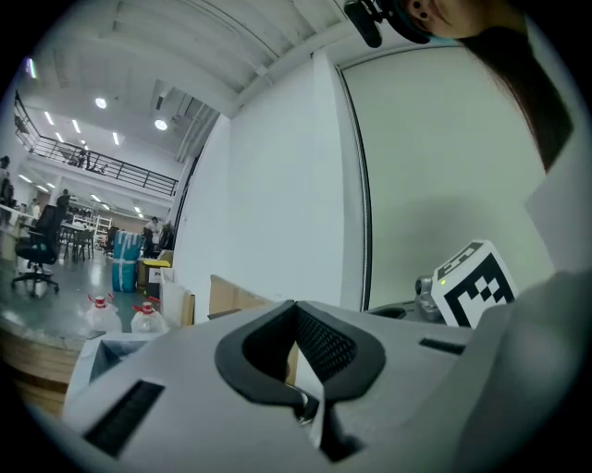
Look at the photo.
1. How far from the camera would you say point (187, 178) is (cm)? Roughly is fine. Reply in plain English.
That's 524 centimeters.
2. How far into the scene is point (225, 200), counting from the camera (cm)? Roughly is fine. Reply in plain English.
The camera is 81 centimeters from point (225, 200).
3. Which has the larger distance to the camera, point (281, 194) or point (305, 284)? Reply in plain English.
It would be point (281, 194).
